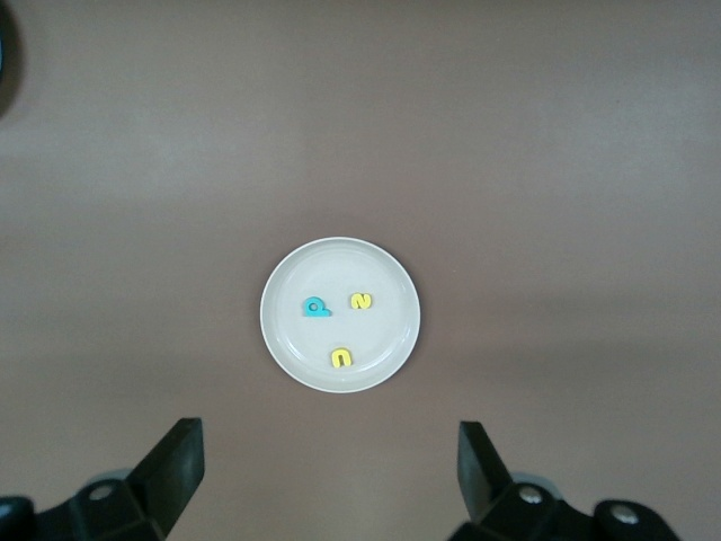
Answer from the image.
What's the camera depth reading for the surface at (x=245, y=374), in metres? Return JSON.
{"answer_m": 0.580}

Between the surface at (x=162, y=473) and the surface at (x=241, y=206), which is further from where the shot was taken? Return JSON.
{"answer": "surface at (x=241, y=206)"}

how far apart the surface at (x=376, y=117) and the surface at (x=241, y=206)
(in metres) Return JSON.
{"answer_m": 0.200}

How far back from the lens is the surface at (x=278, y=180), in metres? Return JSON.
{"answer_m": 0.541}

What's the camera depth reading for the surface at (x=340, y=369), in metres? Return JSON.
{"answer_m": 0.566}

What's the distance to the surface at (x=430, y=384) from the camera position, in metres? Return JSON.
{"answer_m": 0.575}

